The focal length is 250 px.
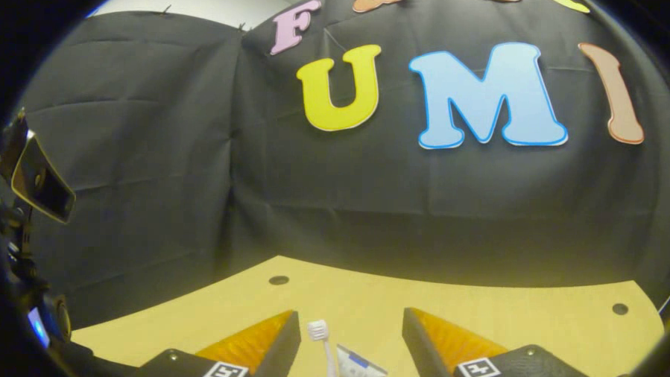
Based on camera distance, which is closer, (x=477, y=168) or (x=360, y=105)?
(x=477, y=168)

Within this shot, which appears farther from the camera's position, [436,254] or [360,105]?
[360,105]

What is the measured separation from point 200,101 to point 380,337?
46.33 inches

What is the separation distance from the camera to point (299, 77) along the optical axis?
78.0cm

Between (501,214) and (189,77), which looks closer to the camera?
(501,214)

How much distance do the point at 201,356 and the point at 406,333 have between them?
125 millimetres

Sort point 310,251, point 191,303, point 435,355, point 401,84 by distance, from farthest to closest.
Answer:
point 310,251
point 401,84
point 191,303
point 435,355

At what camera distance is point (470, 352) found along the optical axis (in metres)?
0.07

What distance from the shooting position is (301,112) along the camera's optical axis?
2.554ft

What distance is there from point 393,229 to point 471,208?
0.696 ft

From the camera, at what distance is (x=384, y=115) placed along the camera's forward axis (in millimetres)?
611

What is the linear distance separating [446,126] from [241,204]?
33.56 inches

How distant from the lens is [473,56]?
438 millimetres

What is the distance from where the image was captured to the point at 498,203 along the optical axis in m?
0.43

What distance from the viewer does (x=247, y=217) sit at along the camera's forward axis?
963mm

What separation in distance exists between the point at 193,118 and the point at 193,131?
73 millimetres

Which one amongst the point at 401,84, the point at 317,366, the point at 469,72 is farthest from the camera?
the point at 401,84

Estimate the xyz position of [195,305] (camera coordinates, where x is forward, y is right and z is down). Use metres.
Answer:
(0.380, -0.298, 0.264)

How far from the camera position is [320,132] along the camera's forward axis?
29.07 inches

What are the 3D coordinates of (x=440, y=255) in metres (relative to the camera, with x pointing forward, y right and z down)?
(0.518, 0.254, 0.182)

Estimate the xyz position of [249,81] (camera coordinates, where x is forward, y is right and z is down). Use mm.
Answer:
(964, -401, -571)

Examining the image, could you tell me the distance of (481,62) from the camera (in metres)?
0.43

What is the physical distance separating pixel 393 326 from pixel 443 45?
74.1 cm
